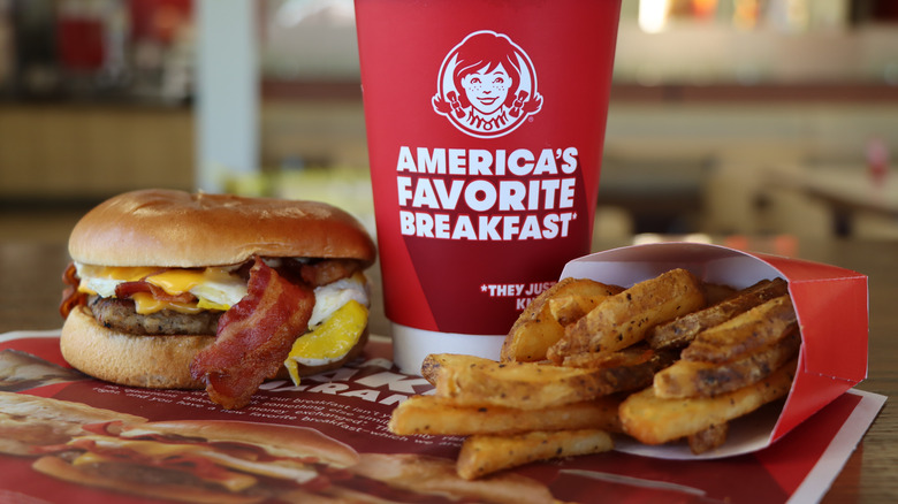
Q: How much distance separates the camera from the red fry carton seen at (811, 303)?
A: About 40.4 cm.
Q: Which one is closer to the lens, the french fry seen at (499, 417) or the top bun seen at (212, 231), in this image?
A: The french fry.
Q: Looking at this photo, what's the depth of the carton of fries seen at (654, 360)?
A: About 40.3 cm.
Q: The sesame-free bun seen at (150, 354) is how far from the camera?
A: About 47.3 cm.
